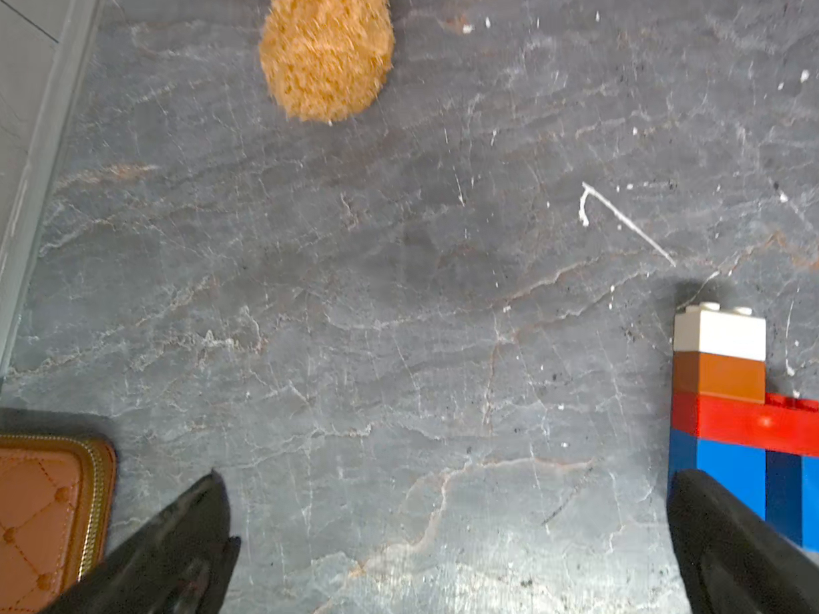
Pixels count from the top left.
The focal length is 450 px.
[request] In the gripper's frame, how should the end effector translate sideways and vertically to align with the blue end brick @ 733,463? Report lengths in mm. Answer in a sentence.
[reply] The alignment correction needed for the blue end brick @ 733,463 in the tool frame is 132 millimeters right and 90 millimeters down.
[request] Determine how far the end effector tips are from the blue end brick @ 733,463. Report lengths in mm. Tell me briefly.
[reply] About 181 millimeters from the blue end brick @ 733,463.
